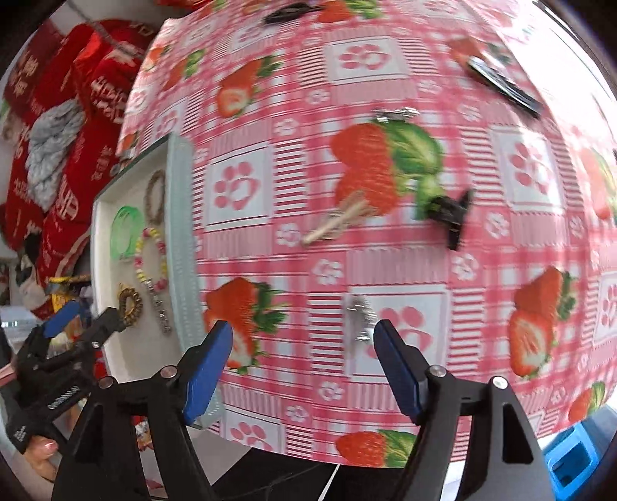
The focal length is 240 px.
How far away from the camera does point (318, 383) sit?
0.556ft

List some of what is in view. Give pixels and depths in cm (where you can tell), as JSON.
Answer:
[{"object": "long black clip", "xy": [501, 87]}, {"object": "small silver clip", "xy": [361, 318], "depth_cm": 15.8}, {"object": "wooden clip", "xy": [336, 224], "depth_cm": 16.1}]

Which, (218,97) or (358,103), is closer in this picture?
(358,103)

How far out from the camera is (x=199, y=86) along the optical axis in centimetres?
22.3

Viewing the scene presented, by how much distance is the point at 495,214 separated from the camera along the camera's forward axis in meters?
0.124

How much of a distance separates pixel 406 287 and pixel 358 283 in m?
0.034

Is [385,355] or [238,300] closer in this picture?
[385,355]

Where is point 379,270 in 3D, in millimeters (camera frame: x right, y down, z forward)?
(52, 5, 154)

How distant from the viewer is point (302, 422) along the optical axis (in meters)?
0.173

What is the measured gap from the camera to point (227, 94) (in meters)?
0.204

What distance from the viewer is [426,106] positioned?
13.8 centimetres

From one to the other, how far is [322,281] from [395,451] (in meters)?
0.163

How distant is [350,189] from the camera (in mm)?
161

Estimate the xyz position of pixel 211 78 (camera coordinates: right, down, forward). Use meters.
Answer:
(-0.115, -0.233, 0.216)

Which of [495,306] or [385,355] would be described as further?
[495,306]

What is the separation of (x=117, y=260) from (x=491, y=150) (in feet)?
1.422

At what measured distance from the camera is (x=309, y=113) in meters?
0.172

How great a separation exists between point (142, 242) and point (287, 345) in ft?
0.658
